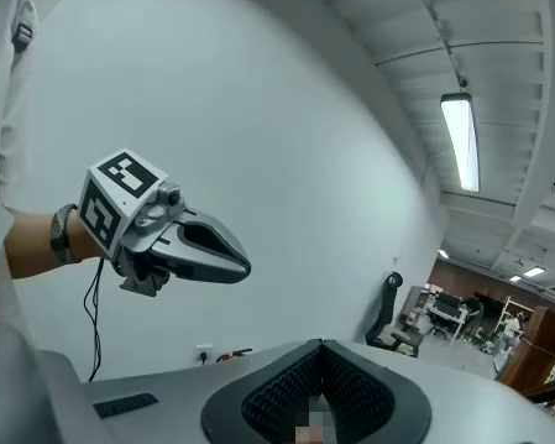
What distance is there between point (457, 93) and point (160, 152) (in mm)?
1492

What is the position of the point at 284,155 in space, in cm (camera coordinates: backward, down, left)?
(-93.9, -33.6, -3.0)

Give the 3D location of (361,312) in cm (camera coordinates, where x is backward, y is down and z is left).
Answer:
(-161.3, 91.1, -82.2)

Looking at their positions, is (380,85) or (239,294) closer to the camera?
(239,294)

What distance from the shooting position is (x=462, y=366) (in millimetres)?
1816

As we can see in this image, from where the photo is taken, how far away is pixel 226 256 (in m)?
0.21

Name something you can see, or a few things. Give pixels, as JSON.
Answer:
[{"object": "thin black cable", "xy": [95, 323]}]

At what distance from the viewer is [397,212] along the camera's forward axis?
1.55 meters

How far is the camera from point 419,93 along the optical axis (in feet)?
3.54

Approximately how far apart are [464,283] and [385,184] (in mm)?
6101

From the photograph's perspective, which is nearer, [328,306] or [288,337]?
[288,337]

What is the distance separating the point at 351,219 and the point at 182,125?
3.667 feet

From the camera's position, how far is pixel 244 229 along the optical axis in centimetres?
91.9

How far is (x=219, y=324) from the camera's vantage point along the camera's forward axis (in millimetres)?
926

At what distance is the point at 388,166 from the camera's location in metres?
1.35

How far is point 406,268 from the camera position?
1945 mm

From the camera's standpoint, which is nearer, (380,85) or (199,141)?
(199,141)

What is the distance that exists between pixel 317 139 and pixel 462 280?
22.382 feet
